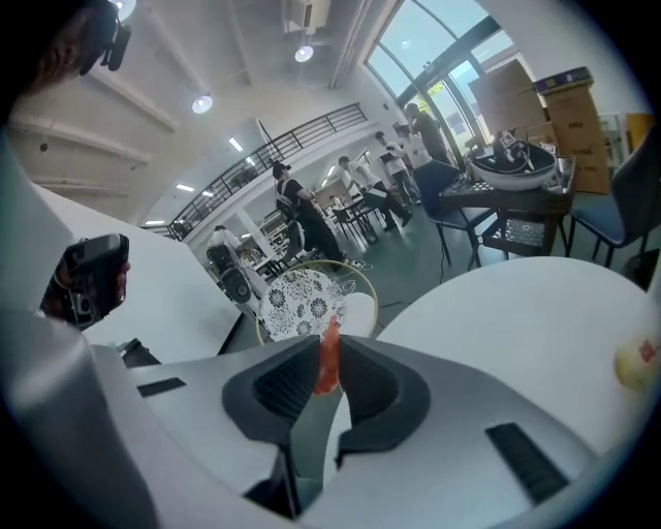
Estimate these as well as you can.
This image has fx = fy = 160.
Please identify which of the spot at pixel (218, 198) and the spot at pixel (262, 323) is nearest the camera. The spot at pixel (262, 323).
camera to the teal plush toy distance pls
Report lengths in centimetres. This image doesn't seem to have a teal plush toy in it.
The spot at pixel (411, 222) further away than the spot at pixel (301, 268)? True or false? True.
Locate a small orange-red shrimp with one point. (326, 355)
